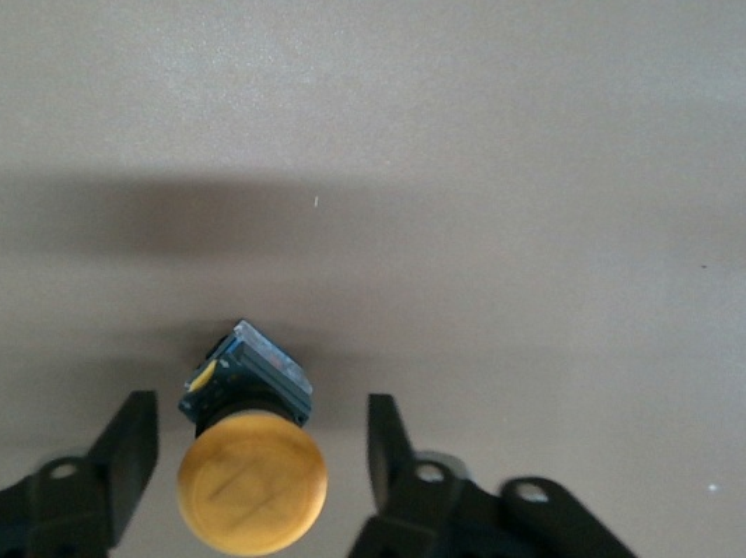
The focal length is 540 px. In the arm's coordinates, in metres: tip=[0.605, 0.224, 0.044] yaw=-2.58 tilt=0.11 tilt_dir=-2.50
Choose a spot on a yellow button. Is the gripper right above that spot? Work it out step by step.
Yellow button: at (252, 487)
Where the gripper would land: (265, 421)
Error right in the picture: about -0.005 m
Error up in the picture: about -0.002 m
Picture right, in the arm's axes = (cos(yaw), sin(yaw)) = (cos(-2.58), sin(-2.58)) = (-0.846, -0.533)
Picture up, in the arm's axes = (-sin(yaw), cos(yaw)) = (0.533, -0.846)
Move = error right * picture right + error up * picture up = -0.005 * (-0.846, -0.533) + (-0.002) * (0.533, -0.846) = (0.003, 0.004) m
Goal = tip + move = (0.605, 0.224) + (0.003, 0.004) = (0.608, 0.228) m
Length of the move = sqrt(0.003^2 + 0.004^2) = 0.005 m
Lined up (within 0.02 m)? 0.005 < 0.02, so yes
